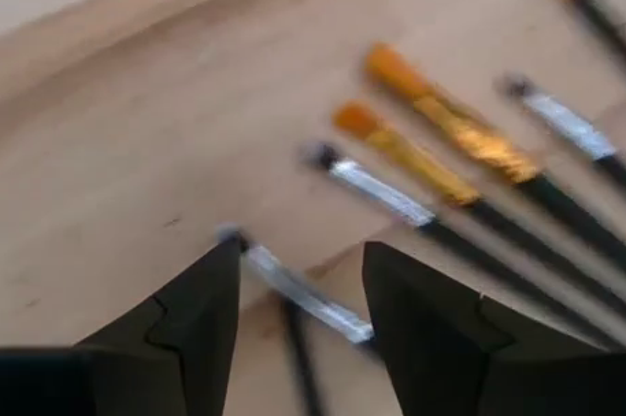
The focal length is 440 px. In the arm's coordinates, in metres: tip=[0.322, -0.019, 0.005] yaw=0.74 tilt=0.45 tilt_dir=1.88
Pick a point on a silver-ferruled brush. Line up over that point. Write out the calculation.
Silver-ferruled brush: at (304, 296)
Where the gripper would land: (285, 256)
Offset right in the picture ≈ 0.005 m
Offset up in the picture ≈ -0.012 m
Picture right, in the arm's axes = (cos(yaw), sin(yaw)) = (cos(0.74), sin(0.74)) = (0.738, 0.674)
Picture up, in the arm's axes = (-sin(yaw), cos(yaw)) = (-0.674, 0.738)
Move = offset right × picture right + offset up × picture up = 0.005 × (0.738, 0.674) + (-0.012) × (-0.674, 0.738) = (0.012, -0.005) m
New position = tip + move = (0.322, -0.019) + (0.012, -0.005) = (0.334, -0.024) m
Length of the move = √(0.012² + (-0.005)²) = 0.013 m
Lined up to begin with (within 0.02 m)? 0.013 < 0.02, so yes
